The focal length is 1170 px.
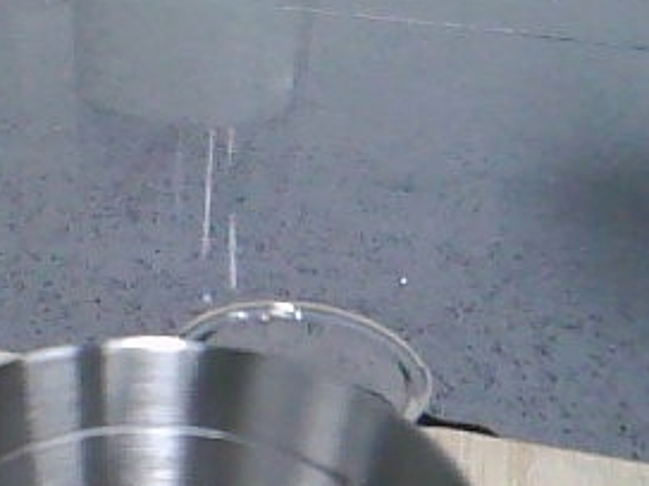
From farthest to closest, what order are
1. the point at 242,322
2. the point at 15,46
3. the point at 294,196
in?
the point at 15,46 → the point at 294,196 → the point at 242,322

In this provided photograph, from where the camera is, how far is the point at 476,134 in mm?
583

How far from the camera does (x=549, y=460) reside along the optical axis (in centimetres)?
31.2

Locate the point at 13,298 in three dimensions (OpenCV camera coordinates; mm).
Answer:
(-105, 19, 390)

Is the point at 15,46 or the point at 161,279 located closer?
the point at 161,279

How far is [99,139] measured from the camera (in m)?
0.527

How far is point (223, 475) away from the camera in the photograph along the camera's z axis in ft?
0.365

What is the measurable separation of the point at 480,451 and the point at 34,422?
0.221m

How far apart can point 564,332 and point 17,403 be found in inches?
13.01

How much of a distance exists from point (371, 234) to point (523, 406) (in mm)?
121

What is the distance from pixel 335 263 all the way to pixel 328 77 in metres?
0.219

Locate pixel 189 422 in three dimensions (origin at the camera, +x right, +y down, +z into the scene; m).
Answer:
(-0.013, 0.017, 0.111)

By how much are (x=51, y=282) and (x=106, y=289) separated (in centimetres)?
2.0

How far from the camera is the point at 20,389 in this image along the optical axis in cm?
10.3

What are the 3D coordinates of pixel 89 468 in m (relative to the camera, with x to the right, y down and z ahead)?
(-0.022, 0.021, 0.109)

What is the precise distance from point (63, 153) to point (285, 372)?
41.8 cm

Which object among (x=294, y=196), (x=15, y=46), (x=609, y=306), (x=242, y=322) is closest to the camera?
(x=242, y=322)

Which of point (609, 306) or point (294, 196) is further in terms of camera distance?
point (294, 196)

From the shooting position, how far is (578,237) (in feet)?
1.601

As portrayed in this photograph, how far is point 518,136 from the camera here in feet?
1.923

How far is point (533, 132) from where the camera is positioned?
0.595 metres

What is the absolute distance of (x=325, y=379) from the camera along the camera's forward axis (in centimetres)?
10.7

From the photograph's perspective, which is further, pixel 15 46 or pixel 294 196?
pixel 15 46
